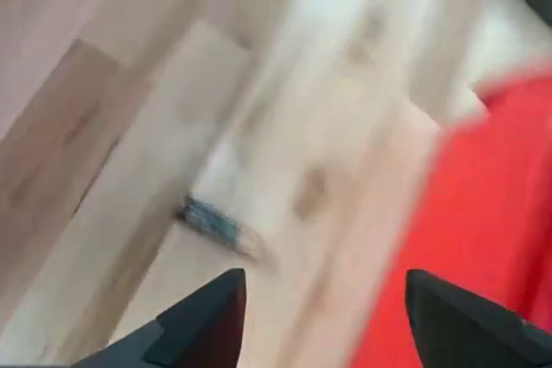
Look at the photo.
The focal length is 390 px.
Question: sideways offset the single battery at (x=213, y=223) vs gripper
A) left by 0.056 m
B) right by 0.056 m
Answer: A) left by 0.056 m

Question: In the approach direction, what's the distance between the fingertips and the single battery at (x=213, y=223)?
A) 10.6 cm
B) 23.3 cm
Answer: A) 10.6 cm

